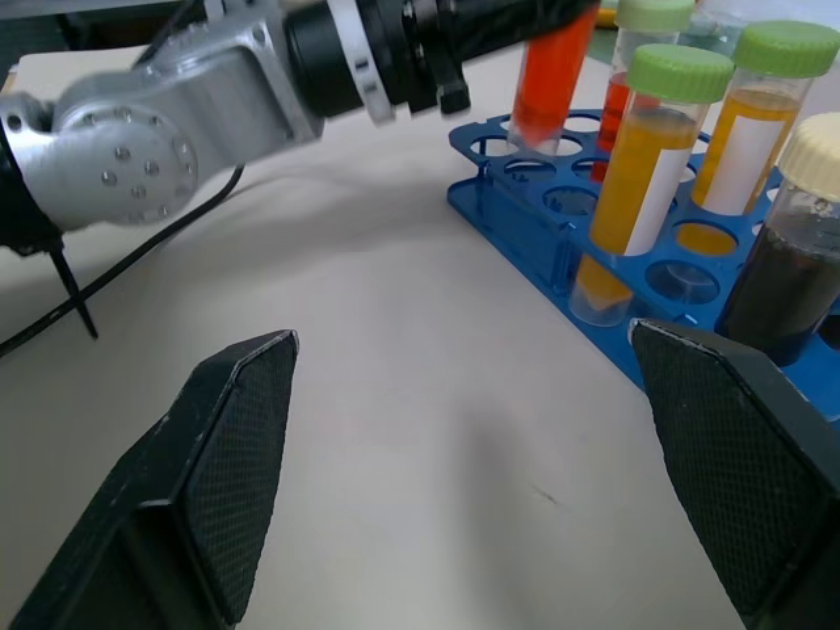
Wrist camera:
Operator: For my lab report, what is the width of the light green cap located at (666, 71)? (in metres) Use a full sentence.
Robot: The light green cap located at (666, 71) has a width of 0.034 metres.
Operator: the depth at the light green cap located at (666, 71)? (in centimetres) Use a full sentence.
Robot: Measured from the camera, the light green cap located at (666, 71) is 18.3 centimetres away.
